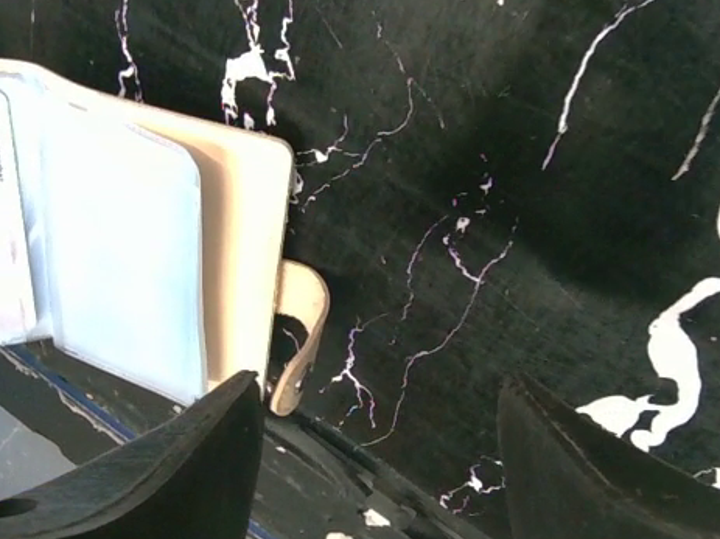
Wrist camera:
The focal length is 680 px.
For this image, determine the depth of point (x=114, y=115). 7.5 in
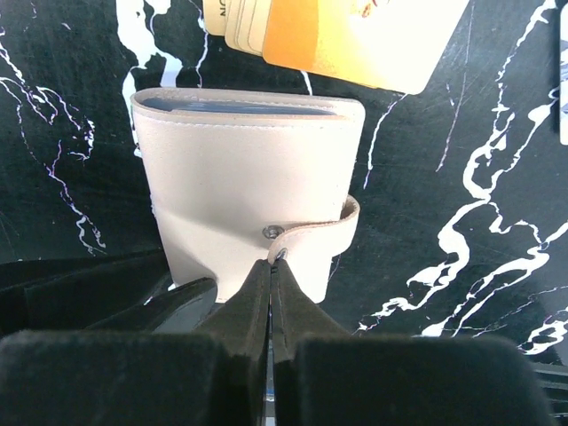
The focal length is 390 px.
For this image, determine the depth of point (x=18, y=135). 5.7 in
